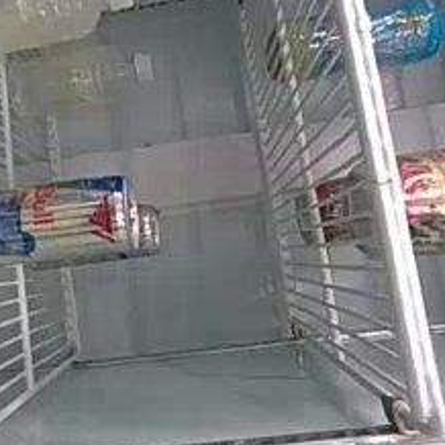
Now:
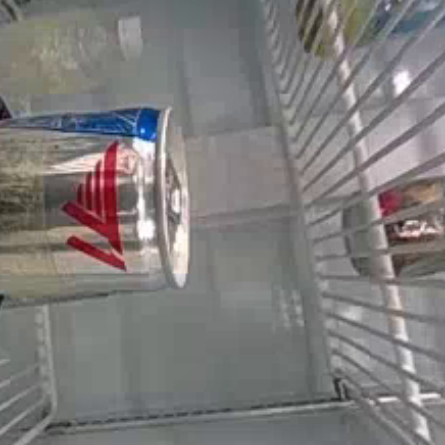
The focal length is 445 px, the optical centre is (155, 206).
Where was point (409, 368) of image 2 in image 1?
[331, 302]
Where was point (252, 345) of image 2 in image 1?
[232, 302]
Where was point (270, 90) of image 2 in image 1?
[249, 102]
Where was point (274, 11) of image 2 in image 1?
[252, 42]
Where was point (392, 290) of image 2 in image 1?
[323, 252]
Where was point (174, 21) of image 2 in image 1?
[173, 44]
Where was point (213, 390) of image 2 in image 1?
[201, 336]
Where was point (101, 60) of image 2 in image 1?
[121, 85]
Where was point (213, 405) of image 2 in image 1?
[201, 347]
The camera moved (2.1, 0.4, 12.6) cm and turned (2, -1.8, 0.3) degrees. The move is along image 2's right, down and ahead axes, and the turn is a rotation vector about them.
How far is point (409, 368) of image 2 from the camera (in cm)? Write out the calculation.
Match in image 1: (331, 302)
Lens distortion: small
Corrected for the turn = (331, 302) rotated by (-2, 1.8, -0.3) degrees = (349, 319)
Shift in x = 349 - 409 = -60 px
Pixels from centre = 349 - 155 = 194 px
Depth = (focal length * move right - pixels from centre * move ahead) / shift = (445 * 2.1 - 194 * 12.6) / (-60) = (934.5 - 2444.4) / (-60) = -1509.9 / (-60) = 25.2 cm
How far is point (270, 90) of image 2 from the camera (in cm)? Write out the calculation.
Match in image 1: (249, 102)
Lens distortion: small
Corrected for the turn = (249, 102) rotated by (-2, 1.8, -0.3) degrees = (262, 117)
Shift in y = 117 - 90 = 27 px
Pixels from centre = 117 - 206 = -89 px
Depth = (focal length * move down - pixels from centre * move ahead) / shift = (445 * 0.4 - (-89) * 12.6) / 27 = (178 - (-1121.4)) / 27 = 1299.4 / 27 = 48.1 cm
